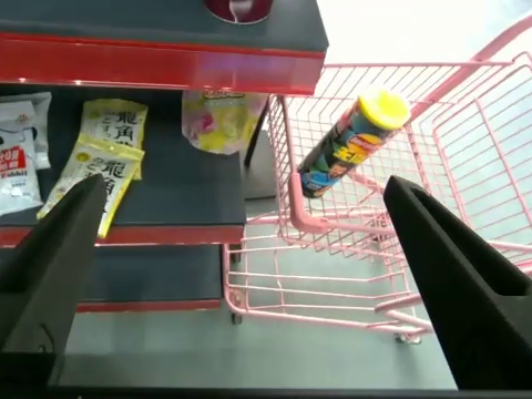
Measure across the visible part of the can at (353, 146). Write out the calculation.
Physical span ≈ 7.0 cm
Opposite edges: (333, 125), (365, 159)
Apparent span = √((365 − 333)² + (159 − 125)²) = 47 px
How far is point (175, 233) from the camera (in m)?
0.69
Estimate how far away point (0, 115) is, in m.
0.68
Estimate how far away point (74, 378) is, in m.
1.00
